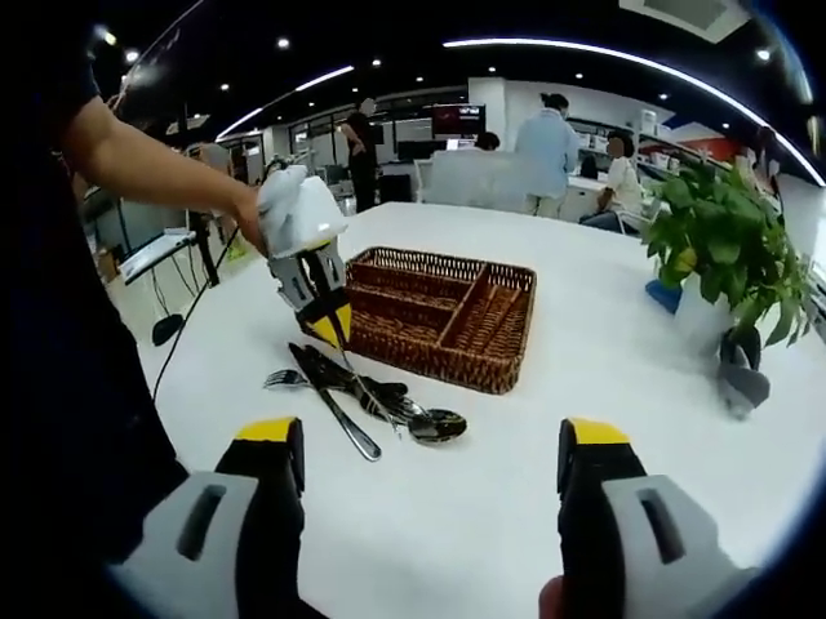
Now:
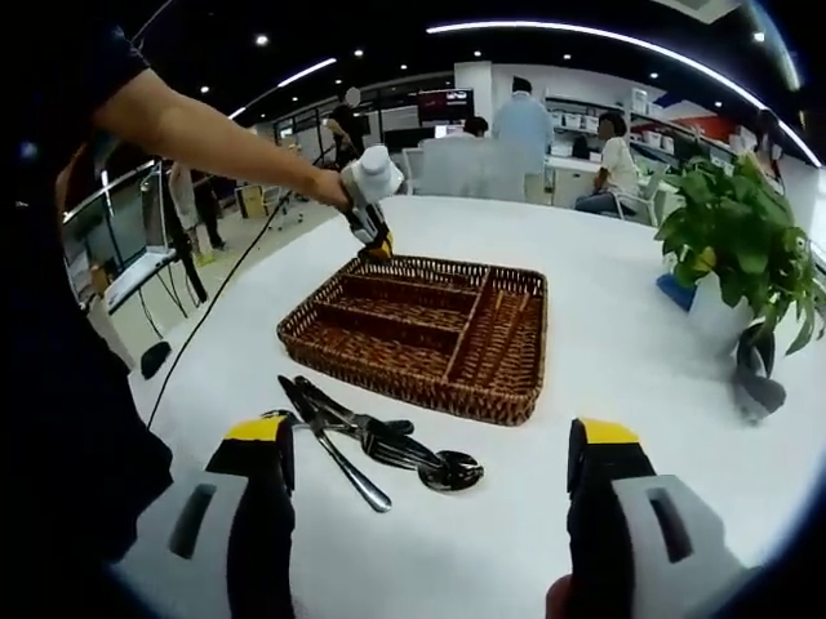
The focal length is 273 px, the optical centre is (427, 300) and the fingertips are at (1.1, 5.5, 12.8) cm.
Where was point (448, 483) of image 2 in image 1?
[435, 432]
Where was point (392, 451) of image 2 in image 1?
[387, 408]
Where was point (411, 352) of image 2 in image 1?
[410, 329]
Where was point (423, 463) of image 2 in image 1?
[414, 418]
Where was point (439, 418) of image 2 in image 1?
[431, 383]
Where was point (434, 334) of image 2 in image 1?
[431, 313]
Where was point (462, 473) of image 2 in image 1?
[448, 423]
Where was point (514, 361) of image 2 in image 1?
[502, 341]
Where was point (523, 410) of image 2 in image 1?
[506, 377]
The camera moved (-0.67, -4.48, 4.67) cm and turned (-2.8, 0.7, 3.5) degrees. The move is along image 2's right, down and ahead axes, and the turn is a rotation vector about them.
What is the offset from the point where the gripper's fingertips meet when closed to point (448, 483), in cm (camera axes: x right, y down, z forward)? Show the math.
Same point in image 1: (435, 432)
Lens distortion: too large to triangulate
Depth by eye ≈ 19.8 cm
Right of the camera ≈ 1.9 cm
Down from the camera ≈ 15.9 cm
From the fingertips = (right, down, depth) - fingertips = (1.9, 15.9, 19.8) - (1.1, 5.5, 12.8) = (0.8, 10.4, 7.0) cm
Between the fingers? no
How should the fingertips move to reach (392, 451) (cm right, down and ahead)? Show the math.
Same point in image 1: (387, 408)
Lens distortion: too large to triangulate
Depth by eye ≈ 24.2 cm
Right of the camera ≈ -3.4 cm
Down from the camera ≈ 15.2 cm
From the fingertips = (right, down, depth) - fingertips = (-3.4, 15.2, 24.2) - (1.1, 5.5, 12.8) = (-4.5, 9.7, 11.4) cm
Between the fingers? no
